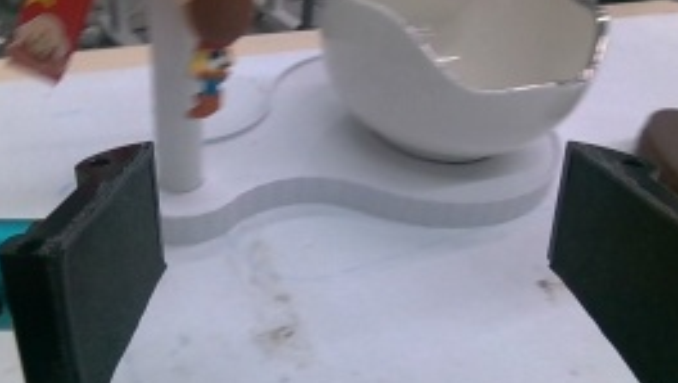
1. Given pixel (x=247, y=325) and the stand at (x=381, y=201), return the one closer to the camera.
pixel (x=247, y=325)
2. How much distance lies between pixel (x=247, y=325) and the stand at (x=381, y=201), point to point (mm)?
91
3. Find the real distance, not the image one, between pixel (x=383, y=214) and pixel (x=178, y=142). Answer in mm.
101
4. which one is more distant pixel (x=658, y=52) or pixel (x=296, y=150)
pixel (x=658, y=52)
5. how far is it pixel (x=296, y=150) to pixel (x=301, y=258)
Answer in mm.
64
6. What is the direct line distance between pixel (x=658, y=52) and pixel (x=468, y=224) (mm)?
374
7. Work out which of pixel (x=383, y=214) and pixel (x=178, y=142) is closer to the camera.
pixel (x=178, y=142)
